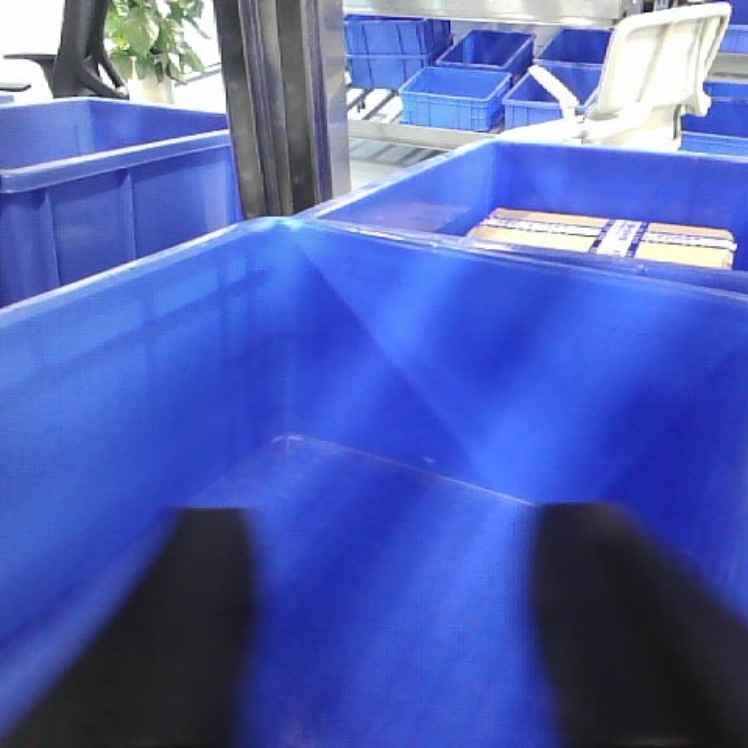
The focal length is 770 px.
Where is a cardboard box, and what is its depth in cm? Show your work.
Position in the image: (666, 242)
Edge pixels: (482, 222), (734, 250)
Size in the image = √((734 − 482)² + (250 − 222)²) = 254 px
Physical size ≈ 25.5 cm
Depth = focal length × physical size / size in the image = 770 × 25.5 / 254 = 77.3 cm
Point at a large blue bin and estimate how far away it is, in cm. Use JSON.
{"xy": [379, 393], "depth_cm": 50.8}
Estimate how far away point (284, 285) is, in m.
0.499
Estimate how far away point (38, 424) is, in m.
0.342
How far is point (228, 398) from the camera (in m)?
0.470
